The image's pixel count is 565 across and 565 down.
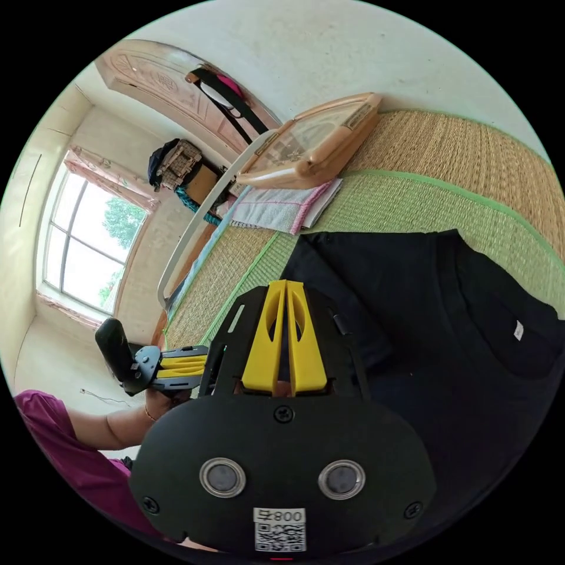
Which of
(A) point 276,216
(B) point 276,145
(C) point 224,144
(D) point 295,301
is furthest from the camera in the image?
(C) point 224,144

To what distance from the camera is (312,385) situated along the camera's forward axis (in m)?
0.058

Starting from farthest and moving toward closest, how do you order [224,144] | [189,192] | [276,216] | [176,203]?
[176,203]
[189,192]
[224,144]
[276,216]

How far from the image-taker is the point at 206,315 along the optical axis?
1.238ft

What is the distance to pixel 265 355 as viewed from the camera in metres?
0.069

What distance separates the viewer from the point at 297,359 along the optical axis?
0.068 m

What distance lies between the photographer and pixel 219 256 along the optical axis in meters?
0.449

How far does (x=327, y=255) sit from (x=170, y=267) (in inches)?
25.95

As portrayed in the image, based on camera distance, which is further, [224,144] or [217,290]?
[224,144]

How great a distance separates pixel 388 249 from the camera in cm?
15.5

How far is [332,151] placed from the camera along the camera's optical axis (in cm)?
22.9

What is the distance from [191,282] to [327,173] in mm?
525

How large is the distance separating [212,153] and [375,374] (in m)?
2.061

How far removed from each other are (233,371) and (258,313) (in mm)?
36

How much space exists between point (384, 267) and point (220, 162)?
203.0 cm

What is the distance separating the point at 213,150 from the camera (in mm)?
1233

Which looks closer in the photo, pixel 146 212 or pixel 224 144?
pixel 224 144

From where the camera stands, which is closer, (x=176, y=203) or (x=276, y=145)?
(x=276, y=145)

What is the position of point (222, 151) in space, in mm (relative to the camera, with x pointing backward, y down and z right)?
(-1254, -1352, -615)

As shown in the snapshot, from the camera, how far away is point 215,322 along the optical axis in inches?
13.28

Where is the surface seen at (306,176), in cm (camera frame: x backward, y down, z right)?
(-25.0, -19.4, 4.0)

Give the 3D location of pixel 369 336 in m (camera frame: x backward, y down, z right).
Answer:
(-0.143, 0.049, 0.083)

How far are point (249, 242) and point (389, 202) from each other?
0.290m
